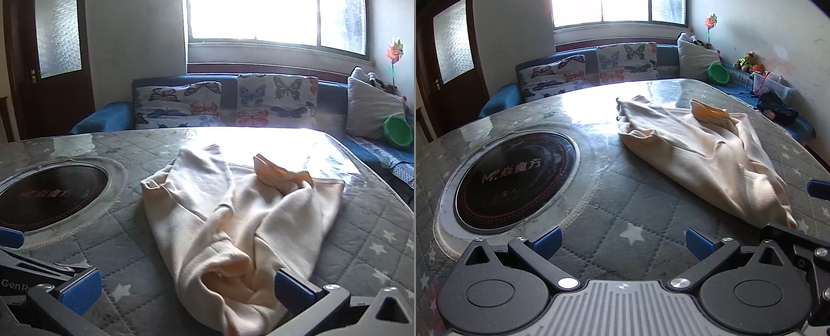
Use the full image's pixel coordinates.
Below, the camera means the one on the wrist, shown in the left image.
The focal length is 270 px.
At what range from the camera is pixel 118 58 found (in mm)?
1949

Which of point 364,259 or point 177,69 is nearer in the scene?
point 364,259

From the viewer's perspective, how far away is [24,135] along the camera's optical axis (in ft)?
7.12

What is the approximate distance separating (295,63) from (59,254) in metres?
2.80

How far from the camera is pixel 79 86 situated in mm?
2171

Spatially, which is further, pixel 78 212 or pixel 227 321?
pixel 78 212

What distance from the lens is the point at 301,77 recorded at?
1.83 meters

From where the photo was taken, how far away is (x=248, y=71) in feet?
7.65

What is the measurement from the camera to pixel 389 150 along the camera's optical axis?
1554 mm

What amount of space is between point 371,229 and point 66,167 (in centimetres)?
54.7

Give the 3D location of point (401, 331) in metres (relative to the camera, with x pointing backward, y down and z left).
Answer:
(-0.047, 0.041, -0.055)

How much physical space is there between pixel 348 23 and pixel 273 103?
5.900 ft

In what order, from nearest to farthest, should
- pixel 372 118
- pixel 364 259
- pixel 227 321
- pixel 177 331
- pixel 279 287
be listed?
pixel 279 287 < pixel 227 321 < pixel 177 331 < pixel 364 259 < pixel 372 118

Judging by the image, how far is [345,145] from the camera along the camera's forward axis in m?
1.63

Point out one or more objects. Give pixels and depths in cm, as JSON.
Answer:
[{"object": "garment", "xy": [224, 216], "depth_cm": 23.3}, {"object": "dark door", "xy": [47, 51], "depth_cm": 213.9}]

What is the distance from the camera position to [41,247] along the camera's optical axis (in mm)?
253

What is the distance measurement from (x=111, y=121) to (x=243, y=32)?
6.034 ft

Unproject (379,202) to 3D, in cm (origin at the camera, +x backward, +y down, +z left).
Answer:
(-32.3, 4.0, -25.1)
